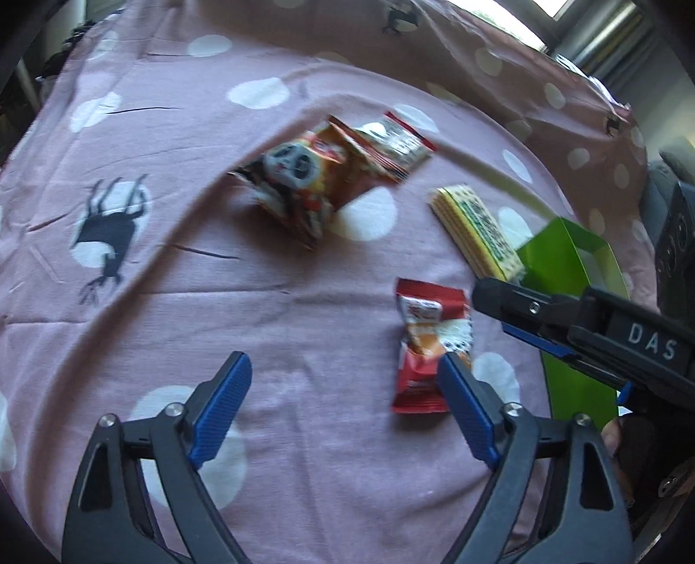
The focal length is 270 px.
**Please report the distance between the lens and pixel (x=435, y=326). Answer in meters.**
about 0.152 m

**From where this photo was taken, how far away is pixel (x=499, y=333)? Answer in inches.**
about 7.4 in

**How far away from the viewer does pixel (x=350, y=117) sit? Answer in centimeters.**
about 23.6 cm

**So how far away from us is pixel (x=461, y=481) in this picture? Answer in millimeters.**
about 123 mm

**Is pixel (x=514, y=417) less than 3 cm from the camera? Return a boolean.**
false

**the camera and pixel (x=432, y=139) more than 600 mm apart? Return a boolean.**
false

